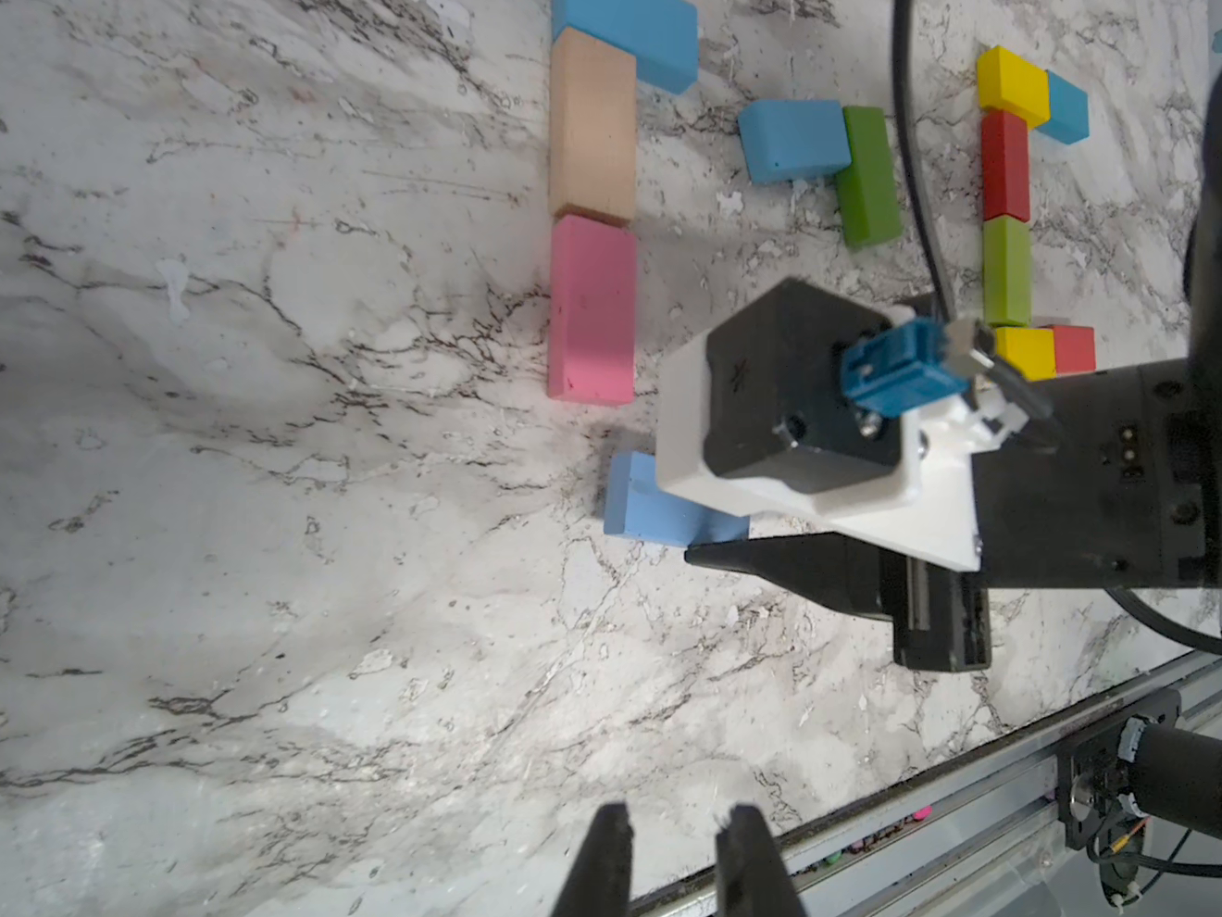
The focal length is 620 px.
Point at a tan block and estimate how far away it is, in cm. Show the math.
Location: (592, 177)
Endpoints: (592, 217), (594, 38)
Apparent size = √((594 - 592)² + (217 - 38)²) = 179 px
Real size ≈ 6.2 cm
Distance = focal length · real size / apparent size = 620 · 6.2 / 179 = 21.5 cm
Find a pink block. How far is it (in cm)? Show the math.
Location: (592, 250)
Endpoints: (590, 403), (595, 221)
Apparent size = √((595 - 590)² + (403 - 221)²) = 182 px
Real size ≈ 6.1 cm
Distance = focal length · real size / apparent size = 620 · 6.1 / 182 = 20.8 cm
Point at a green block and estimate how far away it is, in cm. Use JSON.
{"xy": [864, 181], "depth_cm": 30.6}
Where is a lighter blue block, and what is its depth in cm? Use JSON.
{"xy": [642, 513], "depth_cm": 22.1}
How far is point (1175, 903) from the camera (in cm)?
54.5
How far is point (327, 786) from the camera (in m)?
0.191
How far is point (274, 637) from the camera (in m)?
0.184
